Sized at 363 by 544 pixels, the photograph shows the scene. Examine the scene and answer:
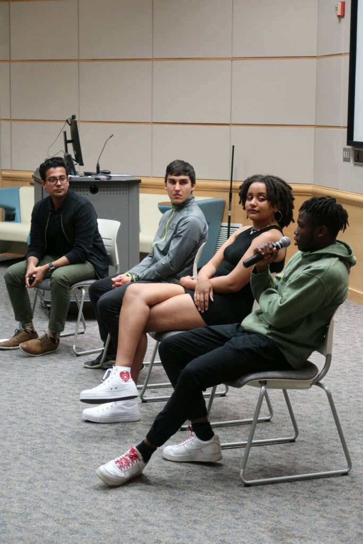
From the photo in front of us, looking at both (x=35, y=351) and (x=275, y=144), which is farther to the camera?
(x=275, y=144)

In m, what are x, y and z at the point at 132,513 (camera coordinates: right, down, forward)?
(-0.17, 0.84, 4.15)

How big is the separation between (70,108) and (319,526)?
9.66m

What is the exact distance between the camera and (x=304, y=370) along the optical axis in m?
4.58

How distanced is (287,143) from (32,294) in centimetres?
296

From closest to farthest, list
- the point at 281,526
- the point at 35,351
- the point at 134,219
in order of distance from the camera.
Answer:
the point at 281,526 < the point at 35,351 < the point at 134,219

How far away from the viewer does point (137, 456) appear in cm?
451

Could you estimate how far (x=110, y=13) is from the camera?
41.2 feet

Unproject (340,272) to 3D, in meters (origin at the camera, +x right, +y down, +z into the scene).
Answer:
(0.58, 0.00, 4.38)

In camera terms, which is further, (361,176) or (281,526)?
(361,176)

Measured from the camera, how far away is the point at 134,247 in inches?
377

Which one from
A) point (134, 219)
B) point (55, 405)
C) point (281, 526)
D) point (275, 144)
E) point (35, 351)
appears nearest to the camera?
point (281, 526)

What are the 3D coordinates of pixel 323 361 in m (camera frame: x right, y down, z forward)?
(0.89, 0.56, 7.48)

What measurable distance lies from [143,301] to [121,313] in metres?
0.14

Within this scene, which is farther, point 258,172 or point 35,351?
point 258,172

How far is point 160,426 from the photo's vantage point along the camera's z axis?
4.41m

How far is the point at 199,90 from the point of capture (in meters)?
12.1

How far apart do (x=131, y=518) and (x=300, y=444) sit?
4.43ft

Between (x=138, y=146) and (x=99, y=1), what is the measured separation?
62.0 inches

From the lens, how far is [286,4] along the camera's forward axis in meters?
11.3

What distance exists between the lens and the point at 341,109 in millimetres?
10450

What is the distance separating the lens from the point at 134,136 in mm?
12733

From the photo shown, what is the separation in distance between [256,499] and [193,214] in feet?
7.93
